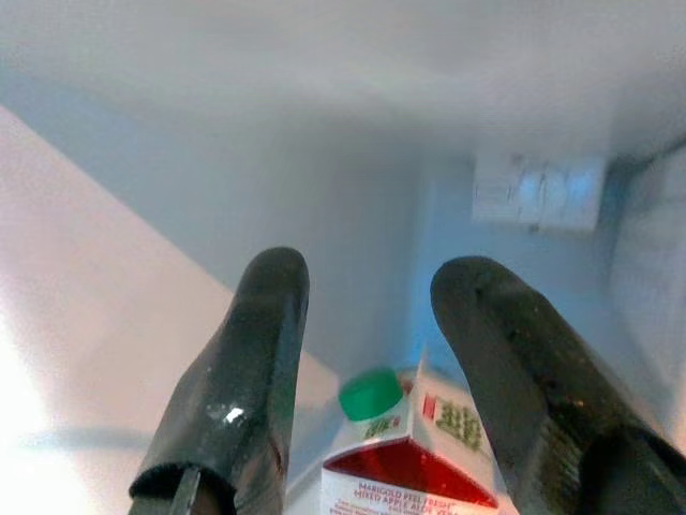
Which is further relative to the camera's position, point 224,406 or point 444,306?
point 444,306

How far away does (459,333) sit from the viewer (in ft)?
0.294

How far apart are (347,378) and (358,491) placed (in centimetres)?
12.4

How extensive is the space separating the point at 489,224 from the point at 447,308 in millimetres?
276

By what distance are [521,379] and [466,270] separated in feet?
0.100

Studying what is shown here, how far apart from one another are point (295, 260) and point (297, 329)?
2.1 centimetres

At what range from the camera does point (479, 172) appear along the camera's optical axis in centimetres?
34.1

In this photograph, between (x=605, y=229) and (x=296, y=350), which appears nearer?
(x=296, y=350)

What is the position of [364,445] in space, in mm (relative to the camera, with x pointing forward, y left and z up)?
(190, -9, -85)

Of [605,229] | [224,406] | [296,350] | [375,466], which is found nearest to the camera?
[224,406]

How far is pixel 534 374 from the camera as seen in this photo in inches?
2.48

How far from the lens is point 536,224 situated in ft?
1.091

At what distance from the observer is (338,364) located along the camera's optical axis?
29.8 centimetres

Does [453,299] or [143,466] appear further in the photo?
[453,299]

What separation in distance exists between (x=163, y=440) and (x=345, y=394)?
254mm

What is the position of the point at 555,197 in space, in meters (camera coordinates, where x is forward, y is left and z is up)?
(0.321, -0.157, 0.040)

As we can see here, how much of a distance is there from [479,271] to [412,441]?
12.3 centimetres

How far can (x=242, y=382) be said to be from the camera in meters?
0.060

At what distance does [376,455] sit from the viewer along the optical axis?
0.187m

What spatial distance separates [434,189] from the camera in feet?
1.222

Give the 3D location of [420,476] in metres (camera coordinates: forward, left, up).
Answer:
(0.181, -0.032, -0.094)

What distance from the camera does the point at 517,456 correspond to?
0.226 ft

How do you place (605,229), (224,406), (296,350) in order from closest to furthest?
1. (224,406)
2. (296,350)
3. (605,229)
